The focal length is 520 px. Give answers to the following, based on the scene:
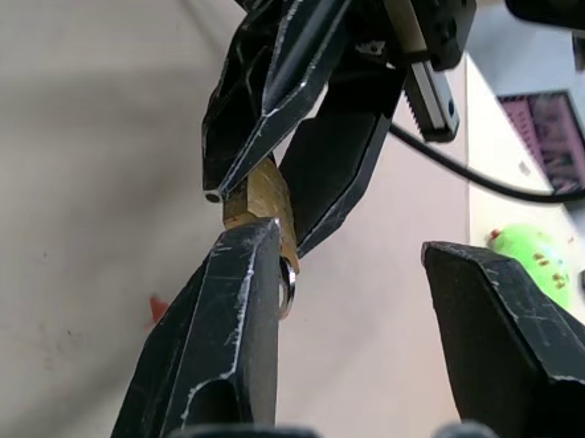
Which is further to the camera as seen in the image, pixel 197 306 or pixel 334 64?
pixel 334 64

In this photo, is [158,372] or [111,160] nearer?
[158,372]

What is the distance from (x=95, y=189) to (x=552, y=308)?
0.147 metres

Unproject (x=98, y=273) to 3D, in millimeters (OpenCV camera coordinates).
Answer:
(-60, 17, 166)

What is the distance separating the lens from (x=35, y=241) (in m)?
0.156

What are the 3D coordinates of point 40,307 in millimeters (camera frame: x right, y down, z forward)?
(-70, 25, 151)

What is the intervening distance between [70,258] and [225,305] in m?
0.109

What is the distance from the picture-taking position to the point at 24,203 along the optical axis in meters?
0.158

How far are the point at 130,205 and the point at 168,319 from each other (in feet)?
0.392

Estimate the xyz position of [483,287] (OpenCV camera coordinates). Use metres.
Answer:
(0.028, 0.010, 0.075)

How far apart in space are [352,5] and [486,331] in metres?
0.091

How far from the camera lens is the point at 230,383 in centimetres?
6.1

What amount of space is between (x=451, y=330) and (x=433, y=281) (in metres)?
0.014

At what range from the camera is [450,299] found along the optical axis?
0.297 feet

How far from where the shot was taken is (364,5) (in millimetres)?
136

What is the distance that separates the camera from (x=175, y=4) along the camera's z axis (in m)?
0.236

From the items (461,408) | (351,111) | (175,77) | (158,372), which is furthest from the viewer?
(175,77)

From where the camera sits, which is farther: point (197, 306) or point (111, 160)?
point (111, 160)

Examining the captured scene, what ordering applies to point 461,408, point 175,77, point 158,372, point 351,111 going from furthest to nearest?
point 175,77 > point 351,111 > point 461,408 > point 158,372

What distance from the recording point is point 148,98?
207mm

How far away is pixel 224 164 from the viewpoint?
0.390ft

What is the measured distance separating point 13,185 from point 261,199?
0.264 ft

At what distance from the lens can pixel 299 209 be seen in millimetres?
156
